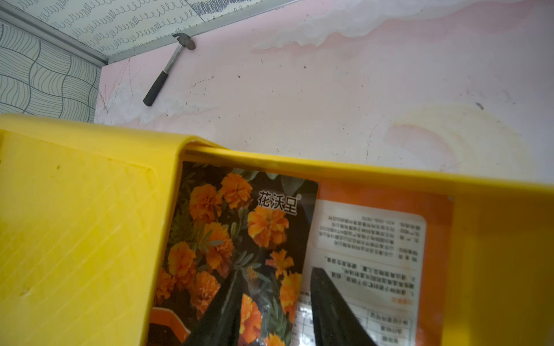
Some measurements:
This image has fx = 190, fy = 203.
Question: State the distance between the gripper fingertips and the seed bags seen at [228, 227]. (in inches) A rough figure will do. Say it as you would aloud.
Answer: two inches

